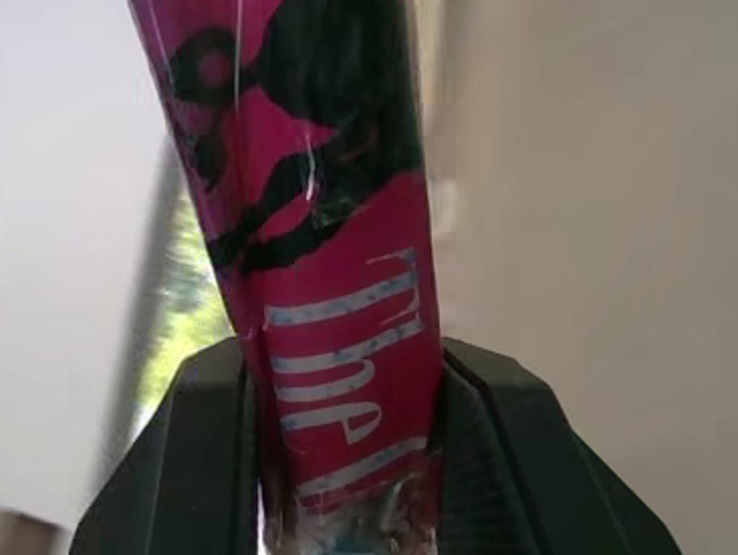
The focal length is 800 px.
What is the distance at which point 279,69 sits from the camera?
6.2cm

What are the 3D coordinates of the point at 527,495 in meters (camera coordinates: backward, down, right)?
(-0.068, 0.018, 0.013)

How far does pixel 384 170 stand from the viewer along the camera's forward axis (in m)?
0.07

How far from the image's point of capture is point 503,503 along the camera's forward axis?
69 mm

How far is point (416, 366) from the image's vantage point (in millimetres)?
78

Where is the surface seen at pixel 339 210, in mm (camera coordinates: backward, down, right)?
(-66, -5, -3)

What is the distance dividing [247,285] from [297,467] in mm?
22

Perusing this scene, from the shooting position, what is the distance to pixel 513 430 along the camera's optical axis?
0.07 m

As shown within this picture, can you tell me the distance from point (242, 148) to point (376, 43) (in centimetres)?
1.3

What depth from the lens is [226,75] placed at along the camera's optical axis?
0.205 ft

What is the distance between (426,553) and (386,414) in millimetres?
22

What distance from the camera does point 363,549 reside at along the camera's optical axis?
3.52 inches

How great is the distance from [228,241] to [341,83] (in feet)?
0.05

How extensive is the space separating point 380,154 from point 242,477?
0.03 meters

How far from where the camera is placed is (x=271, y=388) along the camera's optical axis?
2.99 inches

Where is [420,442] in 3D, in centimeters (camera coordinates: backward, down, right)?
(-8.3, 1.7, 0.5)

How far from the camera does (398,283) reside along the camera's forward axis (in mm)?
73
